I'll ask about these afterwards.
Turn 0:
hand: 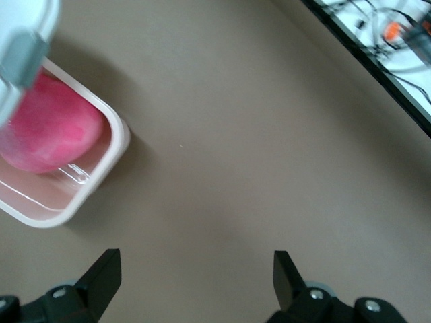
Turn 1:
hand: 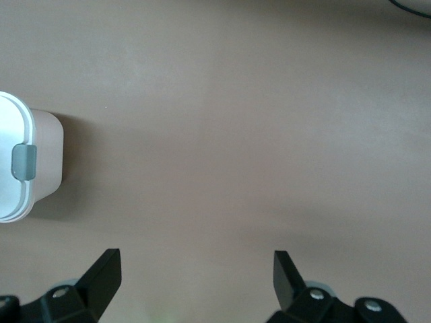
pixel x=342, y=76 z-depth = 583 mm
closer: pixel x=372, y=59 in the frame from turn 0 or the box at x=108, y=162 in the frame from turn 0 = the box at x=108, y=162 in the frame from turn 0
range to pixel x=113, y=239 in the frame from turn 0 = 572 mm
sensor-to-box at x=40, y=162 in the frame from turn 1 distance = 513 mm
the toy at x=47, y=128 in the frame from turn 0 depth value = 429 mm
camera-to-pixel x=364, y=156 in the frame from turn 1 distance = 608 mm
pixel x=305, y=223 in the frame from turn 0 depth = 581 mm
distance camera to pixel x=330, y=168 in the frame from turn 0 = 572 mm
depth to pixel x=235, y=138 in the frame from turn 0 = 561 mm
